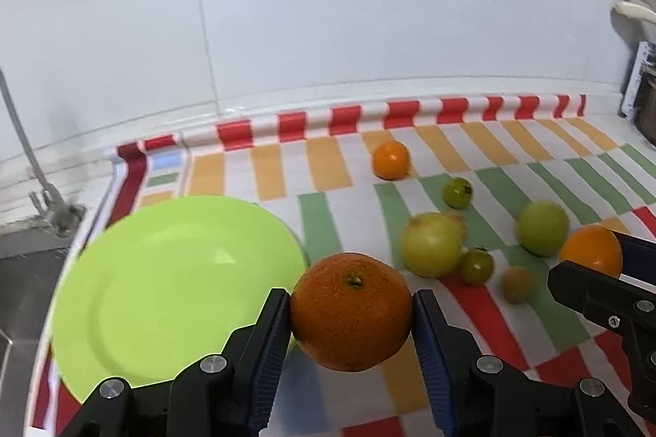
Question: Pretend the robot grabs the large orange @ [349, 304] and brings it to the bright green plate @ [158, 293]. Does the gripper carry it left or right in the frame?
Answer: Left.

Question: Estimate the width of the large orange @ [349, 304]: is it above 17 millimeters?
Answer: Yes.

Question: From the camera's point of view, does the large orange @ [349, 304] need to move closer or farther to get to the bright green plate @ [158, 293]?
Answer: Farther.

